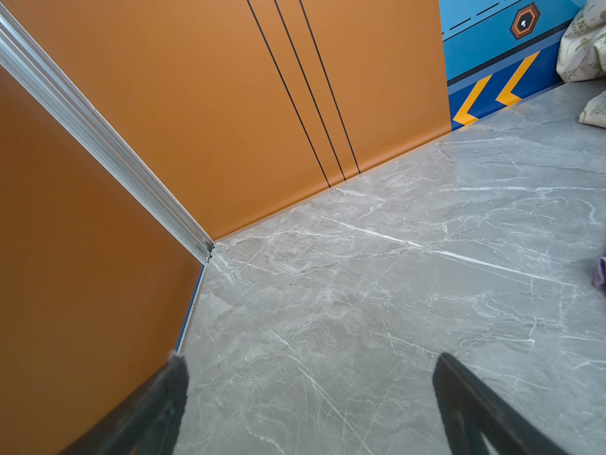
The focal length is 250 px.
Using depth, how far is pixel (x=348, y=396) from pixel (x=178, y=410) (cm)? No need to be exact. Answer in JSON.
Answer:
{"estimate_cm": 22}
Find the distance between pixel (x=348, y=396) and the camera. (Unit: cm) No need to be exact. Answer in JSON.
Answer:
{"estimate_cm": 26}
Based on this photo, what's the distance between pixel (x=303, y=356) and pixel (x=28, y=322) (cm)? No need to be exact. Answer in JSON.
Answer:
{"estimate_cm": 33}
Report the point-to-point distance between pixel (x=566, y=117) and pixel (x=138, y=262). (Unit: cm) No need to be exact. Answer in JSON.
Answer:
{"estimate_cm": 75}
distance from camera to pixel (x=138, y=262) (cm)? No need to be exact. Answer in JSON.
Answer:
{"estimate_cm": 48}
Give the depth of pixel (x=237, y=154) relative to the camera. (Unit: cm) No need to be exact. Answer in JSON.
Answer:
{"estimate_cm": 53}
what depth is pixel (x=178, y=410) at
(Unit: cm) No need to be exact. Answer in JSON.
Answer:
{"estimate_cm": 9}
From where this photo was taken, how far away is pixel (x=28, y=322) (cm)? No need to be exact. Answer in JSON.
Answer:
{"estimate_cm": 32}
